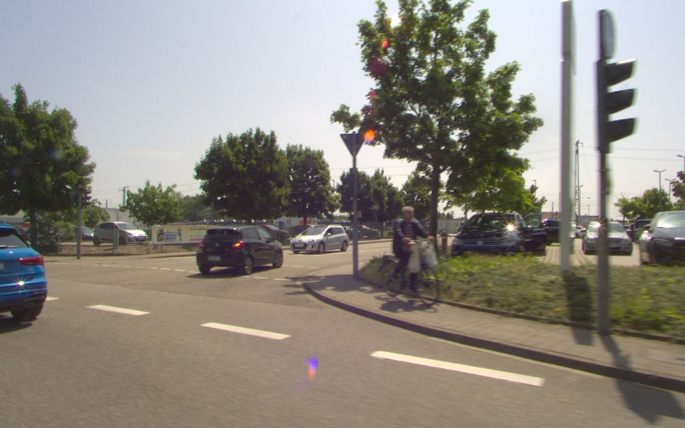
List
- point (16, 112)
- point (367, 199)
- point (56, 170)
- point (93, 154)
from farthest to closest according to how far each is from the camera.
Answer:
point (367, 199) > point (56, 170) > point (93, 154) > point (16, 112)

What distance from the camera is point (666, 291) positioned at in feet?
22.2

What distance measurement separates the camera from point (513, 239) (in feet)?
38.0

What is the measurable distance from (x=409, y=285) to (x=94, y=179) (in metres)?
23.7

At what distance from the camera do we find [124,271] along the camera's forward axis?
1417cm

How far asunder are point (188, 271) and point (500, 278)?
391 inches

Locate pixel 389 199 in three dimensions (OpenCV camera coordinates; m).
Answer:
(5.62, -1.71, 54.40)

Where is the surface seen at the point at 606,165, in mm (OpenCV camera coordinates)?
(3434, -603, 5941)

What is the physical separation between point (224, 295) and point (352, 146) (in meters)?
6.07

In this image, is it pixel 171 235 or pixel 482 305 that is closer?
pixel 482 305

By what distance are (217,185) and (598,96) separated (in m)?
28.7

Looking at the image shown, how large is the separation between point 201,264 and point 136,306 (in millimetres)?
5161

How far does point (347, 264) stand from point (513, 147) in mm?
7509

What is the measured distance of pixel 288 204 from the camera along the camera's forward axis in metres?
38.1

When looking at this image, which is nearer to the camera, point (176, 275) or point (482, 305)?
point (482, 305)

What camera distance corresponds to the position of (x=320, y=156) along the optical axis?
41.7m

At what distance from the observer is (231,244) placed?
13.2 metres

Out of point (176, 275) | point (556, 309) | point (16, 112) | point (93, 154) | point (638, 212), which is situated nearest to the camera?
point (556, 309)

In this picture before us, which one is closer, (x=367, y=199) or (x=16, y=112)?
(x=16, y=112)

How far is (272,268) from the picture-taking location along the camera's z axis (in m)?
15.7

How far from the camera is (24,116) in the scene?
2438 cm

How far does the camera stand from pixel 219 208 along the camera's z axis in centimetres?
3203

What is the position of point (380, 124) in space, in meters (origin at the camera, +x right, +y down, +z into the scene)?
(1.21, -2.74, 14.44)
